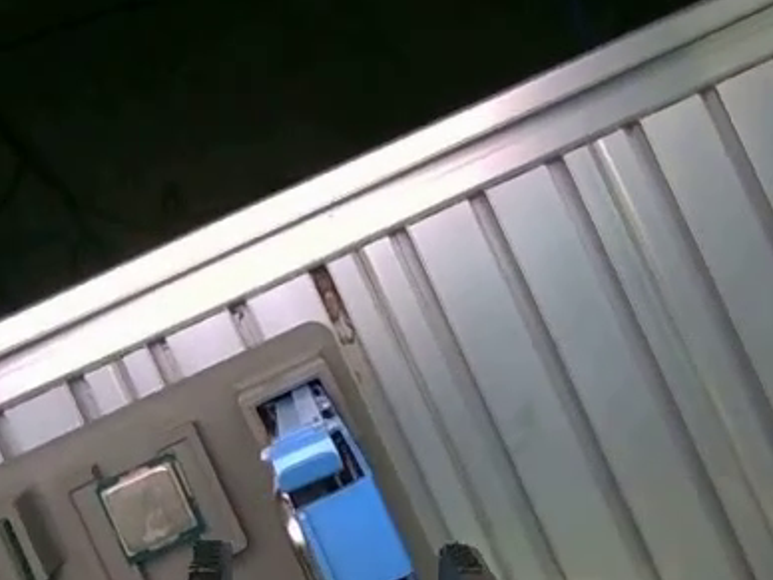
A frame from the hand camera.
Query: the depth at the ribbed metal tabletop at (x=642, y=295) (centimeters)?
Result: 36.1
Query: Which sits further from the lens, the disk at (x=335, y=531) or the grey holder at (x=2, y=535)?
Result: grey holder
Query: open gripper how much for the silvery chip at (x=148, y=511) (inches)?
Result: 1.4
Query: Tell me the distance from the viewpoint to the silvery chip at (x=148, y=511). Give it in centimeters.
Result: 33.2
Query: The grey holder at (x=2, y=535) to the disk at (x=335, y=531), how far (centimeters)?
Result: 18.0
